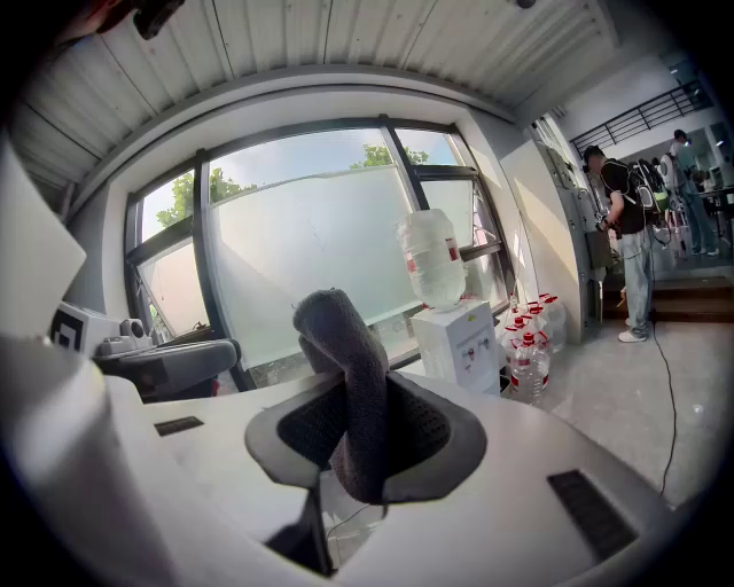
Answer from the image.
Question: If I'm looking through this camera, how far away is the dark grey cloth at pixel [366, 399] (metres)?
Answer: 0.091 metres

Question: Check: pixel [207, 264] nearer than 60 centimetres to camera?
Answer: no

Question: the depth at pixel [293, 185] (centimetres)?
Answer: 117.8 centimetres

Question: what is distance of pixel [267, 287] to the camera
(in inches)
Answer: 44.9 inches

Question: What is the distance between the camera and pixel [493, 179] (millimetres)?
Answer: 1377 millimetres

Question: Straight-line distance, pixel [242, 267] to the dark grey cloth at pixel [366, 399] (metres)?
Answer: 1.376 metres

